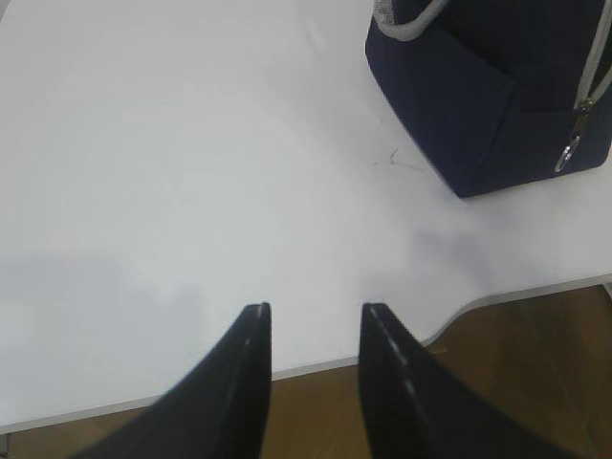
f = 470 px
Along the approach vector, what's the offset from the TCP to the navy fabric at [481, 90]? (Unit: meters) ~0.236 m
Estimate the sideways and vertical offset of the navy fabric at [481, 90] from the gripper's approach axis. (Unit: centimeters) 11.6 cm right, then 3.9 cm up
